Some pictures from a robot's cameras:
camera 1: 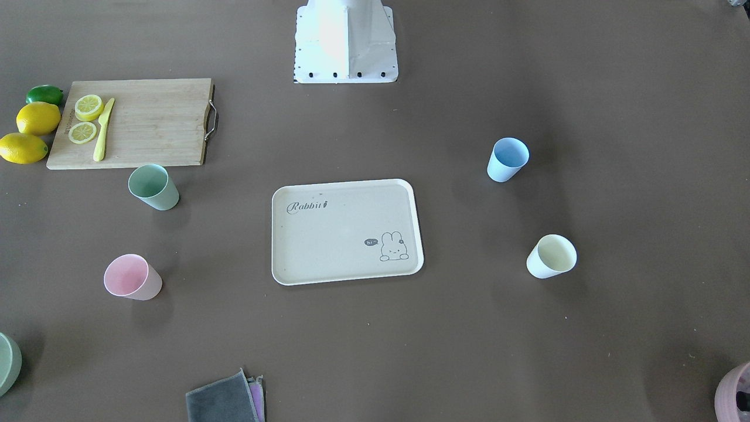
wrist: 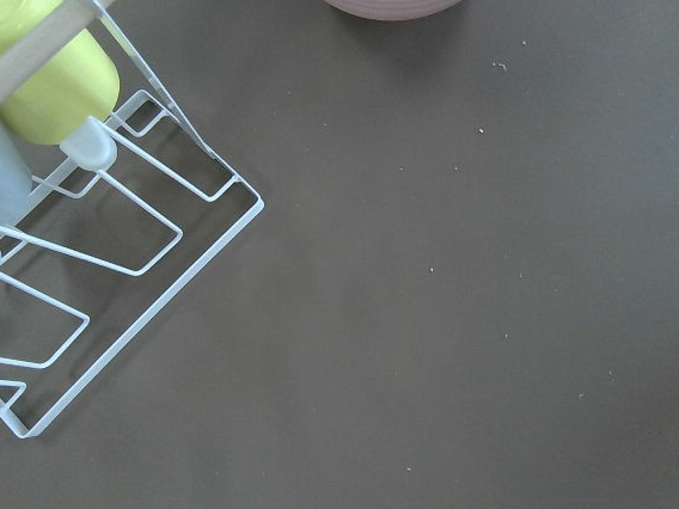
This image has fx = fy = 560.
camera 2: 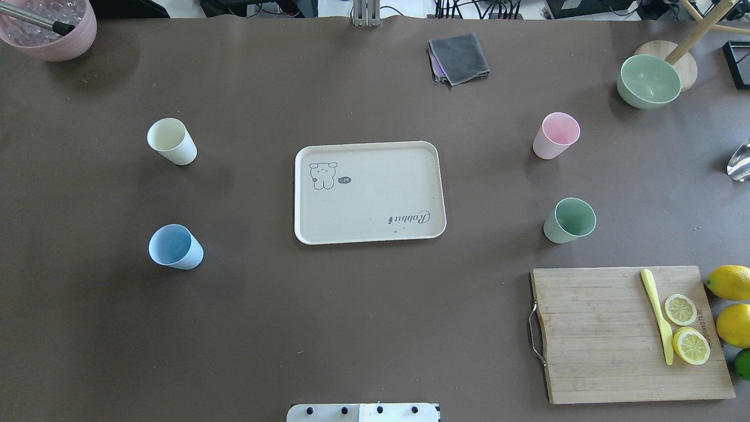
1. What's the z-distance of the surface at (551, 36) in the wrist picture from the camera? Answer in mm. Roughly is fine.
approximately 422 millimetres
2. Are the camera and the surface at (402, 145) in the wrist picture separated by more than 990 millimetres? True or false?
false
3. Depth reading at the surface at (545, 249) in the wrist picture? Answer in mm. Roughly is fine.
approximately 385 millimetres
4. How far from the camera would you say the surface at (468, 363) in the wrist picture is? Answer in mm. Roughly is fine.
approximately 371 millimetres
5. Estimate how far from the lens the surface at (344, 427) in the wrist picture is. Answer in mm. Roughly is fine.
approximately 366 millimetres
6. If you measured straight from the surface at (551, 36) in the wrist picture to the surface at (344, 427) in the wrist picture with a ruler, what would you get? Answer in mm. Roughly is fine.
approximately 325 millimetres
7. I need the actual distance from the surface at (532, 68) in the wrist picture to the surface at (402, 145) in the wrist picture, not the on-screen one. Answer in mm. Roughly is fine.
approximately 115 millimetres
